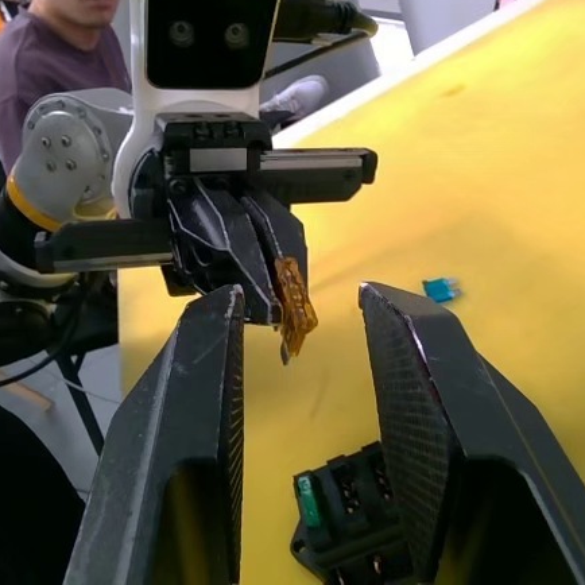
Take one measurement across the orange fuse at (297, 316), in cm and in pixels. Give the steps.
Physical size ≈ 2.0 cm
Edge pixels: (293, 257), (300, 351)
Size in pixels = √((300 - 293)² + (351 - 257)²) = 94 px
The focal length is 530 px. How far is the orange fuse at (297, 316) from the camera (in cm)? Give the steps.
Depth = focal length × physical size / size in pixels = 530 × 2.0 / 94 = 11.3 cm
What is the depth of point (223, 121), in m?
0.174
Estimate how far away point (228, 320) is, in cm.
7.8
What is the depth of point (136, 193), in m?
0.180
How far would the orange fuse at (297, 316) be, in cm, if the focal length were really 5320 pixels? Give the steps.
Depth = focal length × physical size / size in pixels = 5320 × 2.0 / 94 = 113.2 cm
